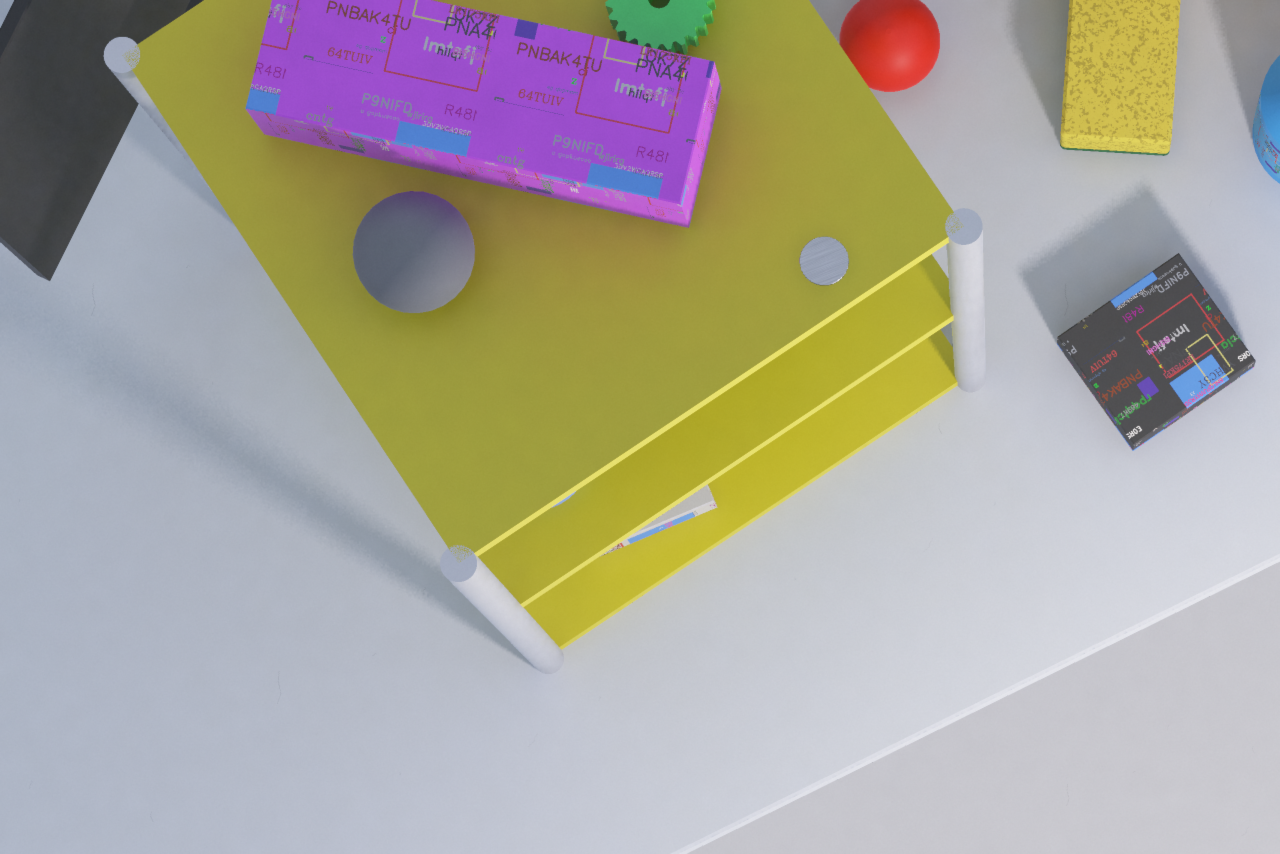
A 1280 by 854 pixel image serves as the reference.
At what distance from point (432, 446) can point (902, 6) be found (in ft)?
1.962

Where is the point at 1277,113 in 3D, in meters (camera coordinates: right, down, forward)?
(0.345, -0.170, 3.024)

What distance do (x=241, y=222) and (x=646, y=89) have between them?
0.213 metres

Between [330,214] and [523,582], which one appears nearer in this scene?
[330,214]

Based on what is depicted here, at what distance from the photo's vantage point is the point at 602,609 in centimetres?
310.9

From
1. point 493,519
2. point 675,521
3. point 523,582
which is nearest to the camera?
point 493,519

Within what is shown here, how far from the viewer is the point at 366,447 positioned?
314.5 centimetres

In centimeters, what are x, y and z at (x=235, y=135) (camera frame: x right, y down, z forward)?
(-19.1, -13.8, 264.1)

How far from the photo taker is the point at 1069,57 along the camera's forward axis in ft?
10.195

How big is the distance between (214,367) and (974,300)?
549 millimetres

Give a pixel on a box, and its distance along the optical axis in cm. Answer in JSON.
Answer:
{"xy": [1155, 352], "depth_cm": 309.3}

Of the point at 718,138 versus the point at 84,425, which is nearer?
the point at 718,138

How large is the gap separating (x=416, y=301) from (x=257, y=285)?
0.589 m

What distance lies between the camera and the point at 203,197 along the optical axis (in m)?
3.169

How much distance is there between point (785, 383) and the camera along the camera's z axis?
2.863 metres

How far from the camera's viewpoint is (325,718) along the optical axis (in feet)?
10.260

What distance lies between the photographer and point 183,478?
10.334 feet

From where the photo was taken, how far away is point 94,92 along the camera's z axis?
293.4 cm
